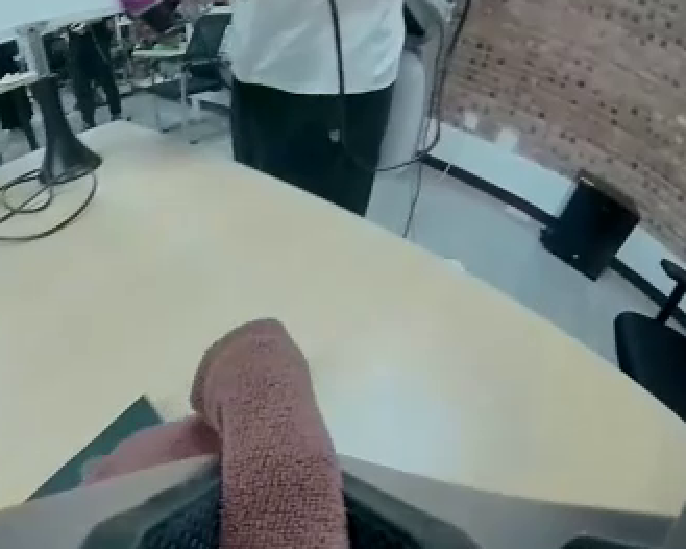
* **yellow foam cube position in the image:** Not in frame.
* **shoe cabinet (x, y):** No shoe cabinet in view.
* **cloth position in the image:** (265, 460)
